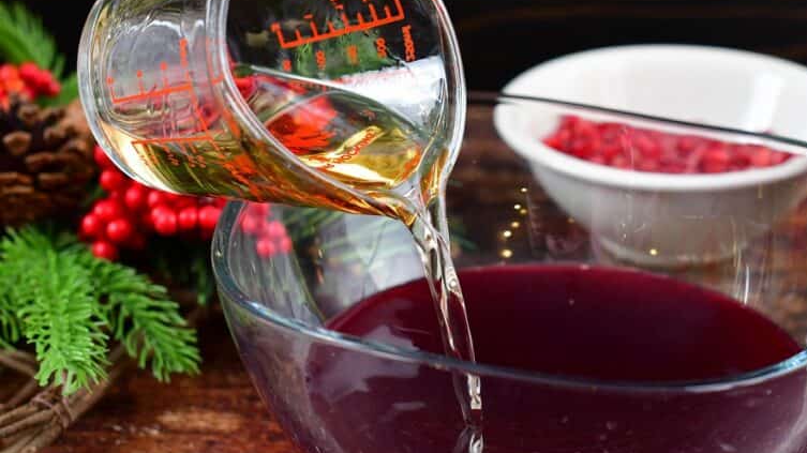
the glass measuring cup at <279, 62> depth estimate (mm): 579
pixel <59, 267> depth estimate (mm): 674
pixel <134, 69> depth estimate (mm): 545
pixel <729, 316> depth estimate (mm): 620
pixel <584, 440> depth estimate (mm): 518
